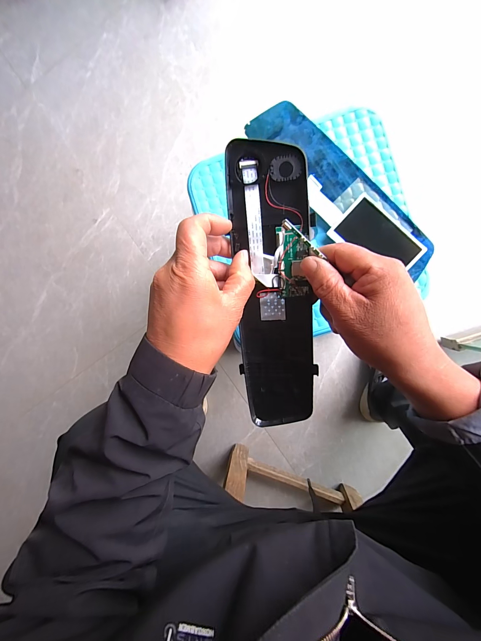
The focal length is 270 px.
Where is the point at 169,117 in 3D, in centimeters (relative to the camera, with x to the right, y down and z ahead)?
(-20.8, -59.5, 80.0)

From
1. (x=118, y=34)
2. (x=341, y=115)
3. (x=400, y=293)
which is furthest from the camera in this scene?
(x=118, y=34)

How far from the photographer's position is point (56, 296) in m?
0.87

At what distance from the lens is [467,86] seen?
101.8cm

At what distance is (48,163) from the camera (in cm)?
82.8

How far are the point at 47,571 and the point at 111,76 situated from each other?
43.39 inches

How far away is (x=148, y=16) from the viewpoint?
77.3 centimetres

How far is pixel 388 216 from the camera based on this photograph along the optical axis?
1.117 feet

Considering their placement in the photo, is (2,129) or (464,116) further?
(464,116)

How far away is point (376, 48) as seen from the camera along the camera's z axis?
1027mm

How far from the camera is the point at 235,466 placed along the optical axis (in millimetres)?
716

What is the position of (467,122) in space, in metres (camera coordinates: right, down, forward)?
(0.886, -0.773, 1.069)

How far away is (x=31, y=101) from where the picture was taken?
81.4cm

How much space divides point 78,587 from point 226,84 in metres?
1.06

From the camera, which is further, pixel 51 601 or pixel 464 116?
pixel 464 116

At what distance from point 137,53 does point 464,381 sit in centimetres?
110.1

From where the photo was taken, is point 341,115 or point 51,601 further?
point 341,115

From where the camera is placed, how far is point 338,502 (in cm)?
76.0

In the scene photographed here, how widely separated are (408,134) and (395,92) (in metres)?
0.18

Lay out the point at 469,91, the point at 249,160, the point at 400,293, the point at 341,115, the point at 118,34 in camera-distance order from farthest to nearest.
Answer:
1. the point at 469,91
2. the point at 118,34
3. the point at 341,115
4. the point at 249,160
5. the point at 400,293

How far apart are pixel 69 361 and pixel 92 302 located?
0.674 ft

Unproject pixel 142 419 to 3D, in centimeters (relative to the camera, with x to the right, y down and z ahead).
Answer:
(-7.8, 7.9, 21.7)

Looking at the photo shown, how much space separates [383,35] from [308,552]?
154.7cm
